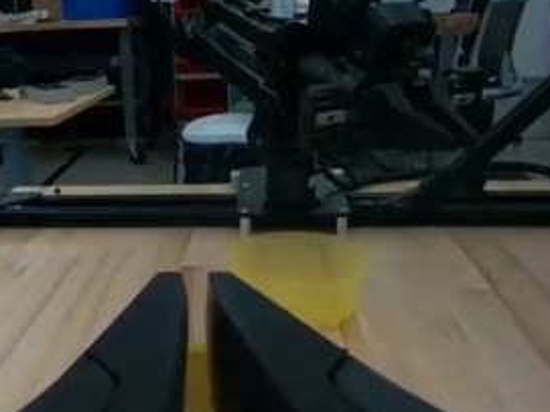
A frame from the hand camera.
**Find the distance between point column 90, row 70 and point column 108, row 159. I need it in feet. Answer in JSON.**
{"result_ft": 2.3}

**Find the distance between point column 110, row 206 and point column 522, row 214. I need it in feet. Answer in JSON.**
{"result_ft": 1.6}

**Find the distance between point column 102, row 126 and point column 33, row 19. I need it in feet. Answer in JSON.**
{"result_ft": 3.0}

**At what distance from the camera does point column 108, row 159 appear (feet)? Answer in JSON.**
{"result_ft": 13.6}

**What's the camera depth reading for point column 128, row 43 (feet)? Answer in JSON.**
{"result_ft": 13.7}

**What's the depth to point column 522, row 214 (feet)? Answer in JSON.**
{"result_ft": 2.6}

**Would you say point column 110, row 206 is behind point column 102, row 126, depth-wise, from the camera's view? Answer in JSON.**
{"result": false}

